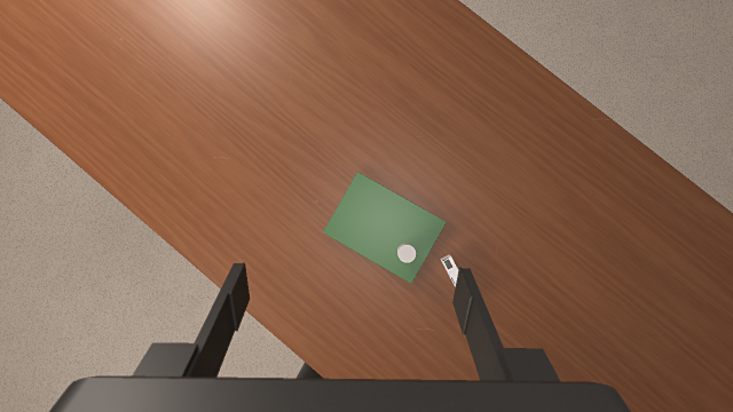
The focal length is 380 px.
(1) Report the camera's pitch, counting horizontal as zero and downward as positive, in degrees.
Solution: 87 deg
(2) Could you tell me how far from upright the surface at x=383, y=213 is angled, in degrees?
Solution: 90 deg
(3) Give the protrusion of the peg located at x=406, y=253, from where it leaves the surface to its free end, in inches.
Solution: 1.1 in
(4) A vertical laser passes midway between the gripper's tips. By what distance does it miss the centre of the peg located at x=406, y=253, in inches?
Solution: 1.8 in
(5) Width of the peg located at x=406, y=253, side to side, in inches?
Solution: 0.9 in
